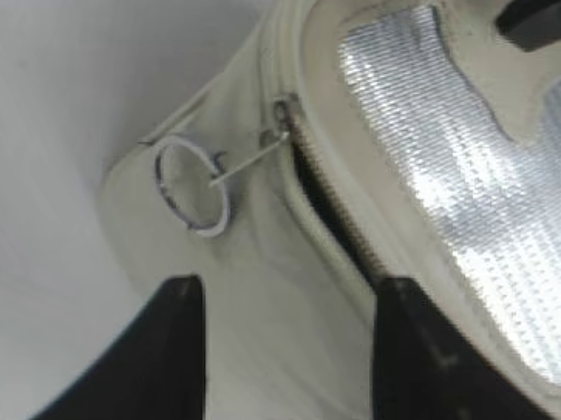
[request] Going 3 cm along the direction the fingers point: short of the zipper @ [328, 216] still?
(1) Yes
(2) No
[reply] (1) Yes
